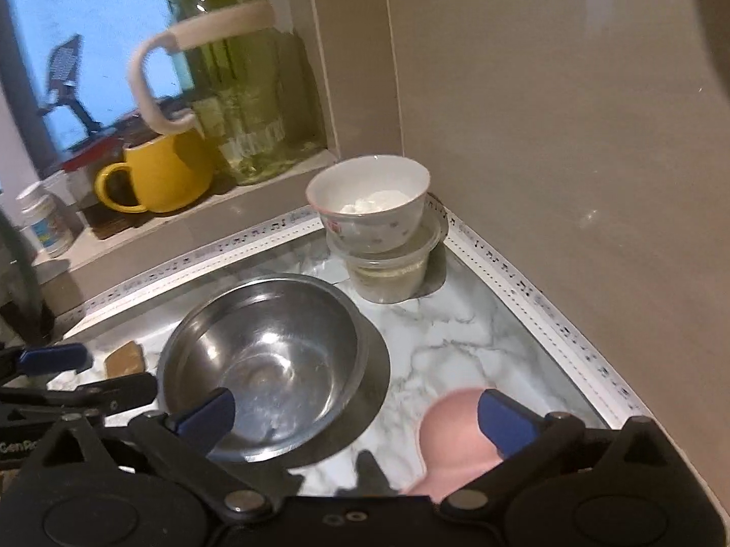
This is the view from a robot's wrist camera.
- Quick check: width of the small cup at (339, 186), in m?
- Probably around 0.10 meters.
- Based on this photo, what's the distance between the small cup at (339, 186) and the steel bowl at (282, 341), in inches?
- Somewhere around 7 inches.
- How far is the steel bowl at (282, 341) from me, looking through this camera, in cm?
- Roughly 38 centimeters from the viewpoint.
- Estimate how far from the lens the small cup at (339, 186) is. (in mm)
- Looks like 361 millimeters.
